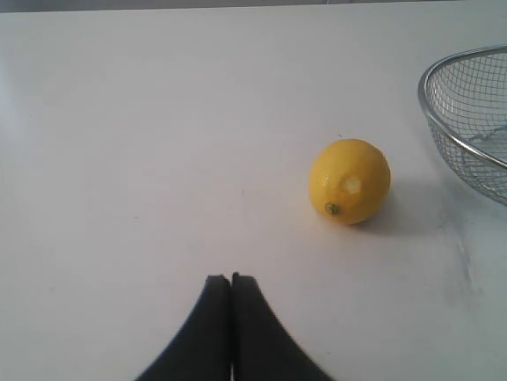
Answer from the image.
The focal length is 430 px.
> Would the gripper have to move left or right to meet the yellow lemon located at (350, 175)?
Right
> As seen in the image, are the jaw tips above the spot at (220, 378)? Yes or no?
Yes
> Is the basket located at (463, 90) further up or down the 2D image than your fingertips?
Up
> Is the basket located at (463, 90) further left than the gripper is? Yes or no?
No
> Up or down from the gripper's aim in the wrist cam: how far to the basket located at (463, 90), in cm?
Up 1.8 centimeters
